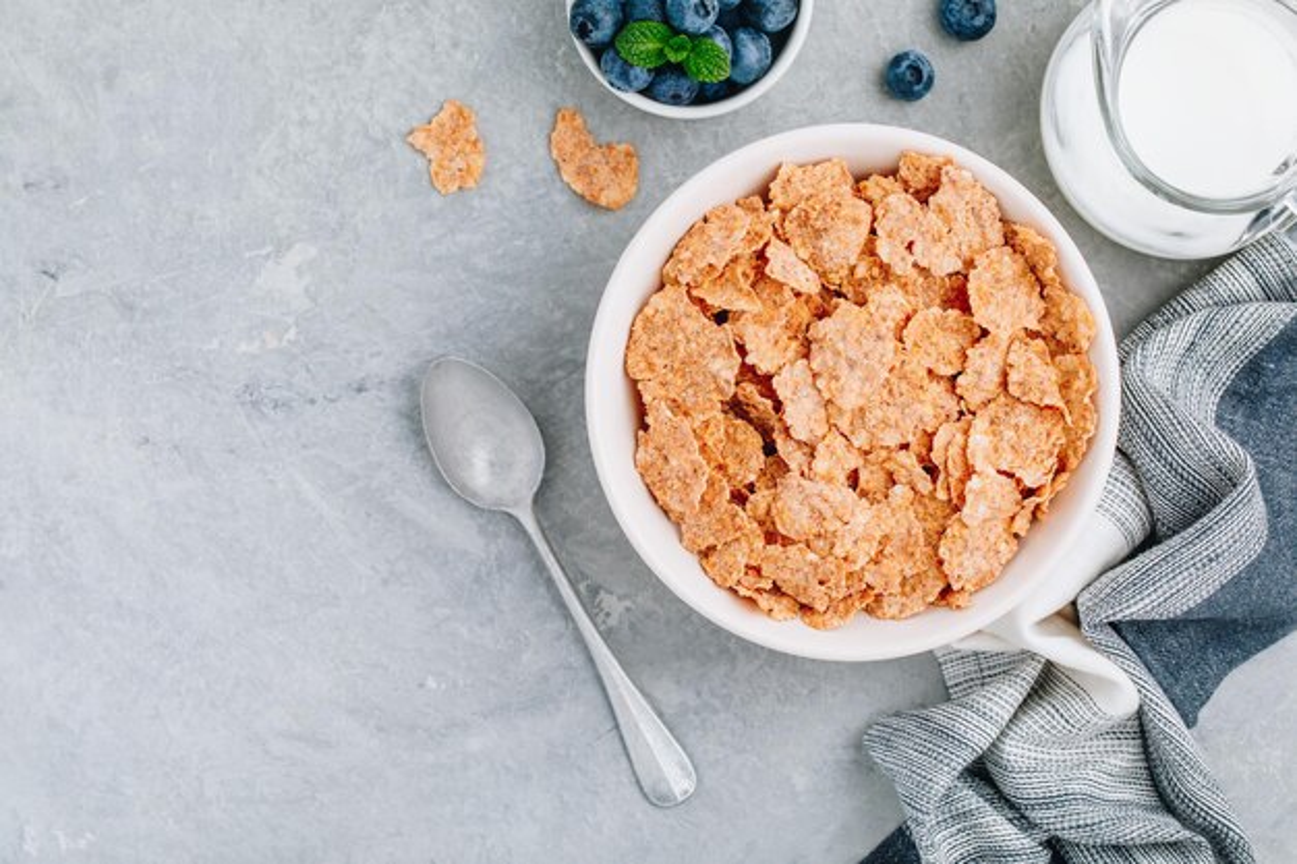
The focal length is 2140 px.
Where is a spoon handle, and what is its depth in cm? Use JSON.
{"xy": [624, 697], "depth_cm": 64.1}
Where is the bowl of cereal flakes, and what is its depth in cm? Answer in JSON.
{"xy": [852, 394], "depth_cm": 57.5}
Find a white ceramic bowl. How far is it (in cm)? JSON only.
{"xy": [624, 402], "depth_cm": 59.5}
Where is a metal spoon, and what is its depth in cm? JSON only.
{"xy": [508, 485], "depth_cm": 63.3}
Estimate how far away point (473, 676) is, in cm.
65.0
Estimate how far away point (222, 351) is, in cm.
64.3
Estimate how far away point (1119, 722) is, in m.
0.642
